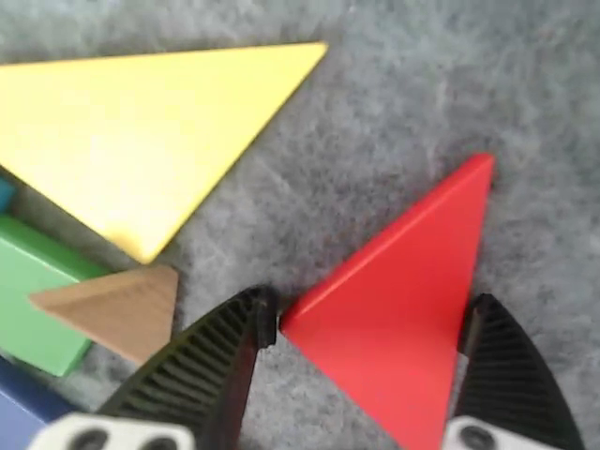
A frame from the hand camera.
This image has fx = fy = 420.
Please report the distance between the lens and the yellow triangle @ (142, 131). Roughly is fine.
99 mm.
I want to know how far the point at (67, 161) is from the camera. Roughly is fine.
About 101 mm from the camera.
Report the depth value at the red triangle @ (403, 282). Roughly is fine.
Approximately 110 mm.
